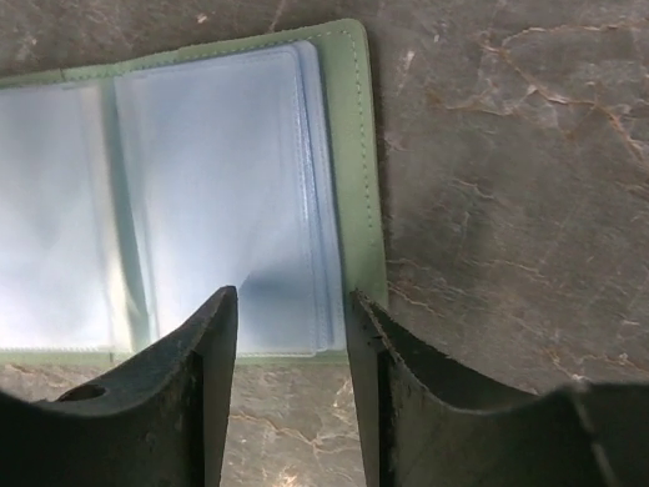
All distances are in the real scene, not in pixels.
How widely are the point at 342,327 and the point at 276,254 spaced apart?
0.033m

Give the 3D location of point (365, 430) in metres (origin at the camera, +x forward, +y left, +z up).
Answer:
(0.112, -0.009, -0.042)

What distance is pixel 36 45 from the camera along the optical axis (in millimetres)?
163

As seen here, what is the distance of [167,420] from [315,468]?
122 mm

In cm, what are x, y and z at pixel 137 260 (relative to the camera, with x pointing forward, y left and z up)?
(16.5, 6.4, -0.6)

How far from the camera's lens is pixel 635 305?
0.144m

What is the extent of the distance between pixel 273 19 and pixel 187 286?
0.090 metres

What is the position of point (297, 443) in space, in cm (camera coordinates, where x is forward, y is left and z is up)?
(17.4, 1.0, -7.2)

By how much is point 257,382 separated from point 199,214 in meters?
0.063

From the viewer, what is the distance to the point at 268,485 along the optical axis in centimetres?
18.0

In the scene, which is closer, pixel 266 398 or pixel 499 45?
pixel 499 45

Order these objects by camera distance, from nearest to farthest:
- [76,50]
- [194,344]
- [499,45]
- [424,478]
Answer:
[424,478]
[194,344]
[499,45]
[76,50]

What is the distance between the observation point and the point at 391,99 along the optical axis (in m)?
0.145

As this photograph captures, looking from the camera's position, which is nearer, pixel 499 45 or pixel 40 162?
pixel 499 45

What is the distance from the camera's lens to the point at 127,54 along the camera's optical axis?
0.157 metres

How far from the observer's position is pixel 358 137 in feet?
0.485

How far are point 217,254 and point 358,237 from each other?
0.151 ft

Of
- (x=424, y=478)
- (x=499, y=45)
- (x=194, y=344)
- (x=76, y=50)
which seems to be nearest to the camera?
(x=424, y=478)

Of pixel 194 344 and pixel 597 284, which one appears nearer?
pixel 194 344

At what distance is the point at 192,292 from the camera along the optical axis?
0.539ft

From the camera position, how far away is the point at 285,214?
0.499ft

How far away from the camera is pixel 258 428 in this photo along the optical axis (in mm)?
176

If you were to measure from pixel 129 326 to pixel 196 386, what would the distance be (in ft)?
0.312
